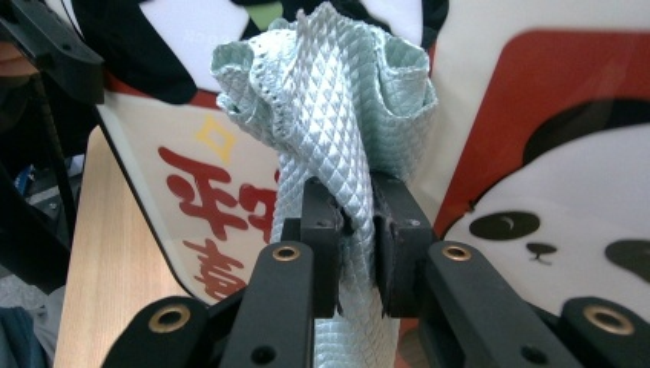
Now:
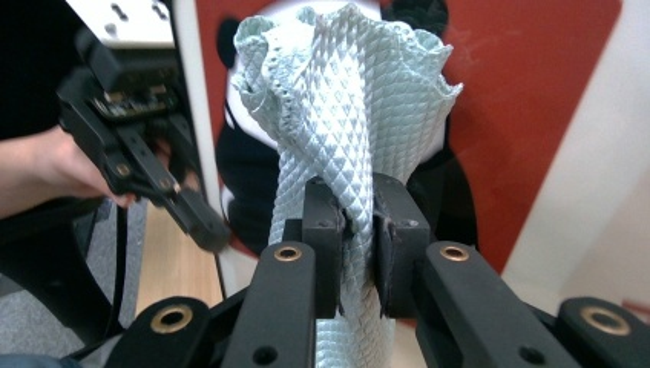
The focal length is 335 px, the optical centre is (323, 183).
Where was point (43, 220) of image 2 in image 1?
out of view
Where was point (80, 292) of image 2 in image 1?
[26, 241]
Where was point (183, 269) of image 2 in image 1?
[128, 196]
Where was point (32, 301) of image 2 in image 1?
[25, 283]
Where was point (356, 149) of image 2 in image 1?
moved
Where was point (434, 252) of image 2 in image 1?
on the gripper
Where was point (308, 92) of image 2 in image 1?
moved
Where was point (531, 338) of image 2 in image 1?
on the gripper
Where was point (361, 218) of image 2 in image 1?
moved
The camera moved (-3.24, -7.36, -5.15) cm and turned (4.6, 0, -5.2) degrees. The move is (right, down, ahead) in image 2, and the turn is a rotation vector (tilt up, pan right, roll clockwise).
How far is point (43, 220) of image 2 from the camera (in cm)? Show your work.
Same point in image 1: out of view, so can't triangulate
Depth ≈ 31.0 cm
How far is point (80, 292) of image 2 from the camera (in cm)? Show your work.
Same point in image 1: (26, 241)
Lens distortion: small
With the camera's turn undone = (26, 241) rotated by (-4.6, 0, 5.2) degrees = (17, 241)
Disparity in x = 17 - 80 = -63 px
Pixels from centre = 17 - 323 = -306 px
Depth = (focal length * move right - pixels from centre * move ahead) / disparity = (335 * (-3.24) - (-306) * (-5.15)) / (-63) = (-1085.4 - 1575.9) / (-63) = -2661.3 / (-63) = 42.2 cm
